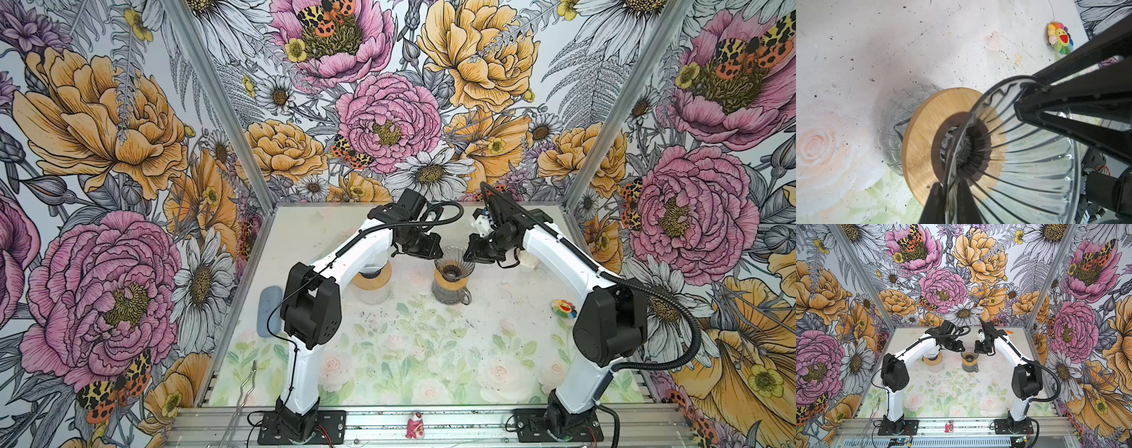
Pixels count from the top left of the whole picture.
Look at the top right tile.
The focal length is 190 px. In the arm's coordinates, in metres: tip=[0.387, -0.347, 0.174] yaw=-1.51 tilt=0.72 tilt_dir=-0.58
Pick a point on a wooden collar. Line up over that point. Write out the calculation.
Wooden collar: at (924, 141)
Spot straight below the gripper: (949, 194)
Error right in the picture ~ 0.006 m, after correcting for the viewing angle (in raw pixels, the point is left of the landing spot)
Error up in the picture ~ 0.015 m
Picture right, in the arm's axes = (cos(yaw), sin(yaw)) = (cos(-1.51), sin(-1.51)) = (0.061, -0.998)
Picture up, in the arm's axes = (-sin(yaw), cos(yaw)) = (0.998, 0.061)
Move = error right * picture right + error up * picture up = 0.006 * (0.061, -0.998) + 0.015 * (0.998, 0.061) = (0.015, -0.005) m
Goal = tip + move = (0.387, -0.347) + (0.015, -0.005) = (0.402, -0.352) m
Length of the move = sqrt(0.015**2 + (-0.005)**2) = 0.016 m
Lined up before moving (within 0.02 m)? 0.016 < 0.02, so yes
